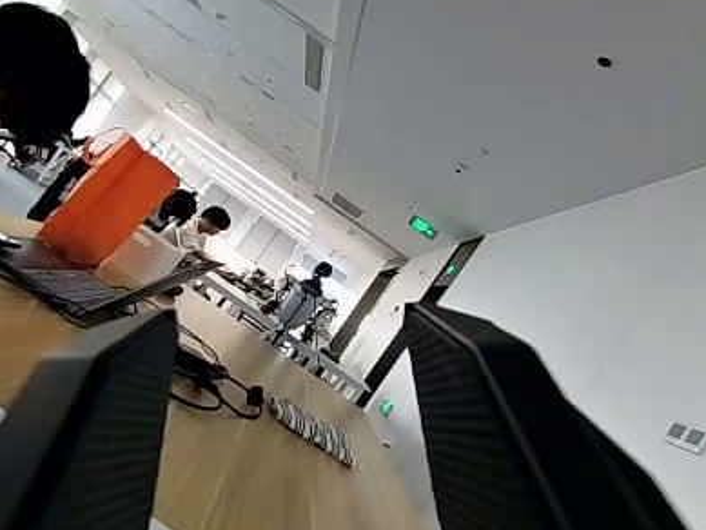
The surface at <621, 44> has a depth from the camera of 189.7 centimetres.
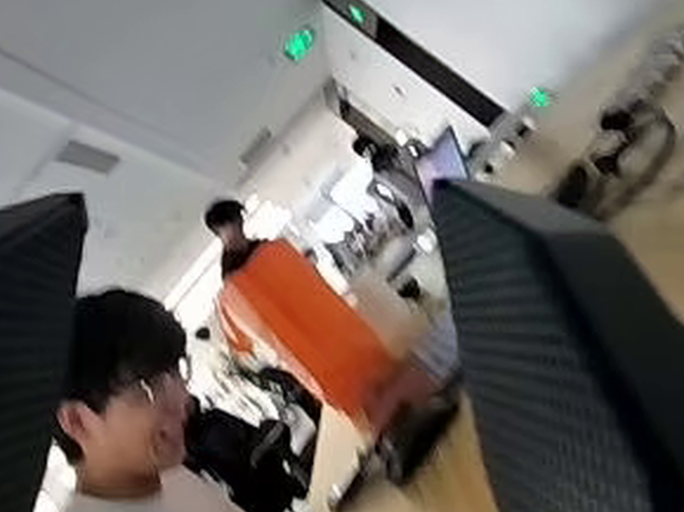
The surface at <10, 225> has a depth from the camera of 7.6 centimetres.
